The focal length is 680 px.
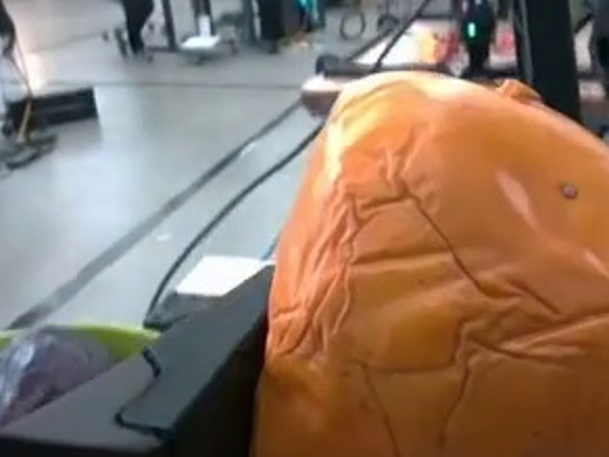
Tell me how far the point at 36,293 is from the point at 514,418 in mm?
2910

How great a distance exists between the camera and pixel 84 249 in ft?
10.10

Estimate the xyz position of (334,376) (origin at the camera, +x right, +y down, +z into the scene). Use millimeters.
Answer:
(3, 16, 73)

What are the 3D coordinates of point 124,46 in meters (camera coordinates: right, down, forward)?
(-1.473, -1.510, 5.726)

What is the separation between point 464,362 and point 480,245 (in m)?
0.01

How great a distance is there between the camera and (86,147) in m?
4.42

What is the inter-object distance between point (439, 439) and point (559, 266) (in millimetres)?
22

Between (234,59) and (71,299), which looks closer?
(71,299)

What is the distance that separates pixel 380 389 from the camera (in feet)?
0.23

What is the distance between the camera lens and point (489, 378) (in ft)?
0.23

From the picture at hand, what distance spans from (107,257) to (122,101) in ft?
8.18

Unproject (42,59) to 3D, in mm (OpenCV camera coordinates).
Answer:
(-1967, -1292, 5321)

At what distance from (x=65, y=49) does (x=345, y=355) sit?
594.7cm

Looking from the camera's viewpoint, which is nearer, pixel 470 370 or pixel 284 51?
pixel 470 370

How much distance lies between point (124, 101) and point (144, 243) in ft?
7.92

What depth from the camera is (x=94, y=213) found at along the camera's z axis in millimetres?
3426

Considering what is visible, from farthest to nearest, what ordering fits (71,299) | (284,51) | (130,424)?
(284,51) > (71,299) > (130,424)

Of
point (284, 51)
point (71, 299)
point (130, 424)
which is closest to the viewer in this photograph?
point (130, 424)

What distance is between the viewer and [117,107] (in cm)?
511.8

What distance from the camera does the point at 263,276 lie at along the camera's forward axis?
0.10 m

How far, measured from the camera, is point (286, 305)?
3.09 inches

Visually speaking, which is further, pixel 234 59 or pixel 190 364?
pixel 234 59

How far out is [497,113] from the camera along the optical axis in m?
0.08
